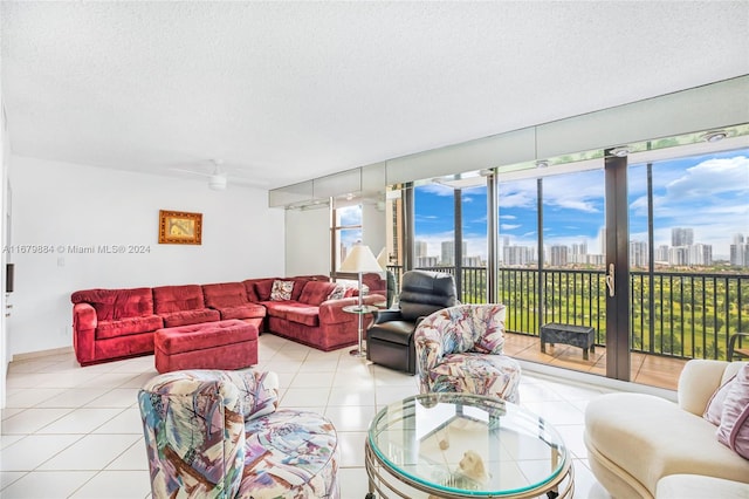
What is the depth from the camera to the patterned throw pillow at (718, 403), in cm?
166.1
